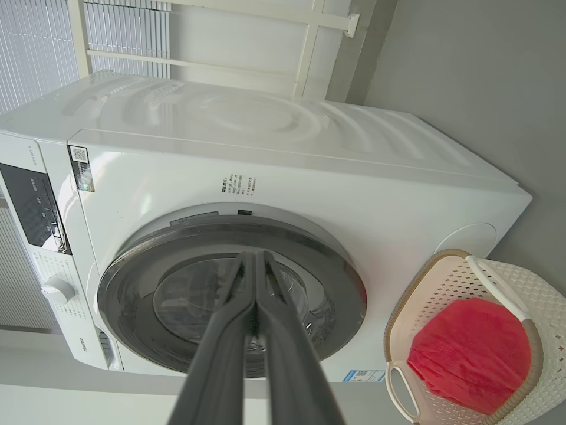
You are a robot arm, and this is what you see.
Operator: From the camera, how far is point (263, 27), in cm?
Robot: Approx. 126.8 centimeters
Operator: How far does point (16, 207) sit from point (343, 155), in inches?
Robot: Approx. 21.3 inches
